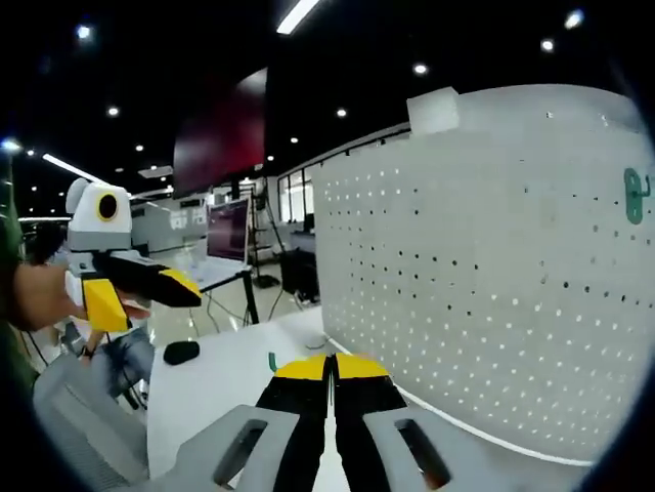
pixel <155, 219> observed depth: 4308 millimetres
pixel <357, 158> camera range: 299 millimetres
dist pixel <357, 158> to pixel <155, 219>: 6243 millimetres
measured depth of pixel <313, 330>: 517 millimetres
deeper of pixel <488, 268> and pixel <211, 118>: pixel <211, 118>
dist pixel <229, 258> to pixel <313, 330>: 444 millimetres
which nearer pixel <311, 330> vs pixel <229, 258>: pixel <311, 330>
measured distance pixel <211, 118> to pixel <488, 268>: 881 millimetres
